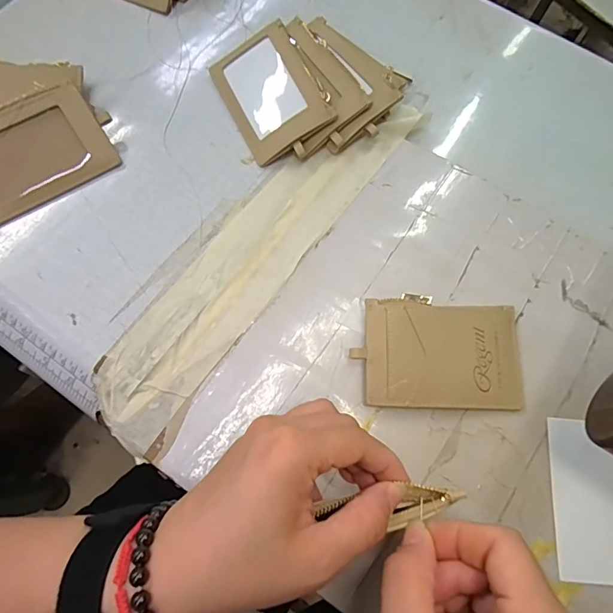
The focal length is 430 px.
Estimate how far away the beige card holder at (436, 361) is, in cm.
30.3
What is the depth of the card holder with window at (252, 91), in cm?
36.4
